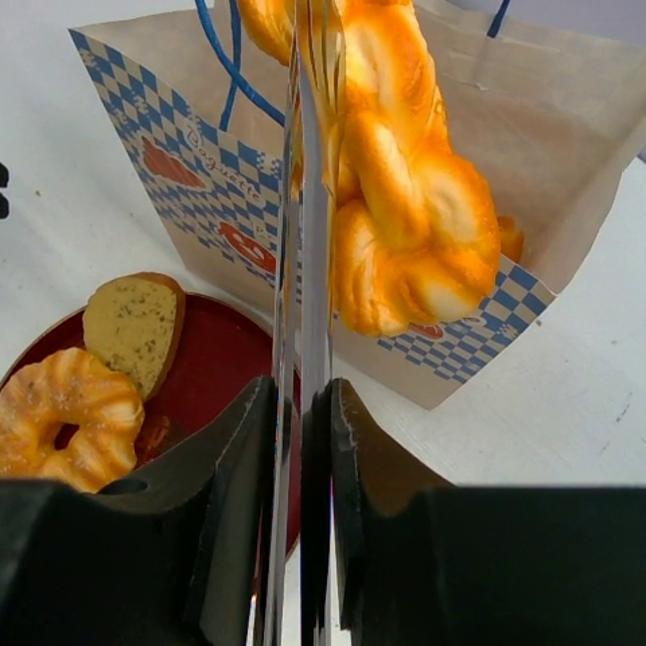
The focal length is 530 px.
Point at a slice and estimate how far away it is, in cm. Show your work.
Position in the image: (136, 312)
Opposite edges: (106, 364), (177, 284)
Size in pixels = √((177 − 106)² + (364 − 284)²) = 107 px
Physical size ≈ 9.7 cm
Distance = focal length × physical size / size in pixels = 530 × 9.7 / 107 = 48.0 cm
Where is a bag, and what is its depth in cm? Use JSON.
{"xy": [552, 111], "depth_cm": 31.9}
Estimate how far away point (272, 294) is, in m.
0.434
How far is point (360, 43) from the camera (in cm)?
17.7
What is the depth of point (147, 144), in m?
0.322
